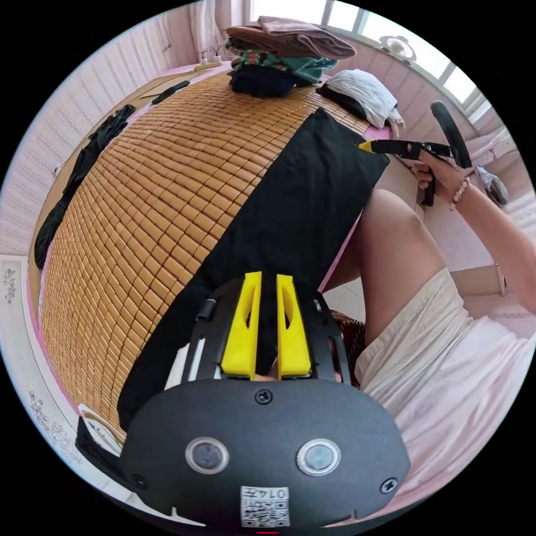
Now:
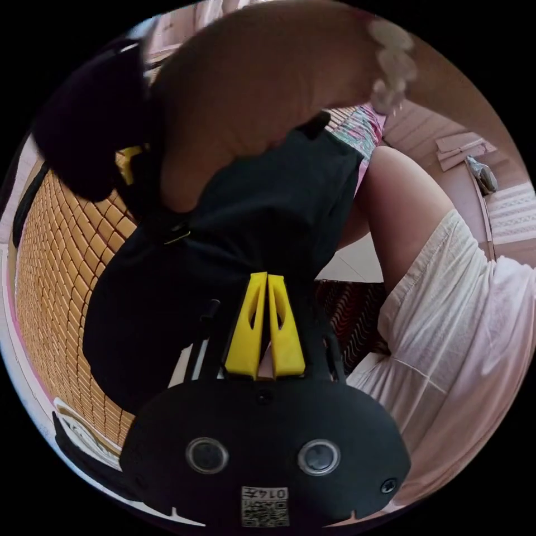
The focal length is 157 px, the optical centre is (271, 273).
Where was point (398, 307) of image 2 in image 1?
[370, 359]
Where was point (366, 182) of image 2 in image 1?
[361, 230]
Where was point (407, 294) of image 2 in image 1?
[377, 351]
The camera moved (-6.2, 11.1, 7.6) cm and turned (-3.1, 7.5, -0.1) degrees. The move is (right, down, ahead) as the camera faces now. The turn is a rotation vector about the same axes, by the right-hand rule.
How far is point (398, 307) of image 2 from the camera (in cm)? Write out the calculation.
Same point in image 1: (370, 359)
Lens distortion: too large to triangulate
Depth by eye ≈ 23.7 cm
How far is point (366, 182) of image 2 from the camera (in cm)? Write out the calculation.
Same point in image 1: (361, 230)
Lens distortion: too large to triangulate
Depth by eye ≈ 34.2 cm
